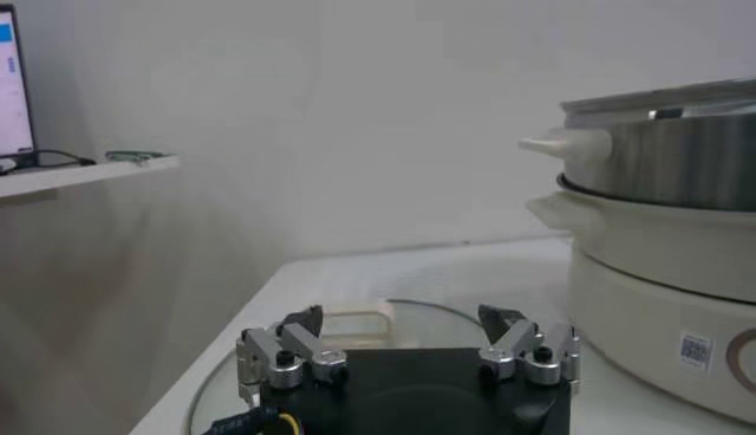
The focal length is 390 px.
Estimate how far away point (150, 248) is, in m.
0.732
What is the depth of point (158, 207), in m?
0.709
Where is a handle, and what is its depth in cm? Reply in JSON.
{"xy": [568, 144], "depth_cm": 28.3}
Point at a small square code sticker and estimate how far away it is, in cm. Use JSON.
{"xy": [697, 346], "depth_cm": 24.4}
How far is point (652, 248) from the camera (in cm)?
25.7
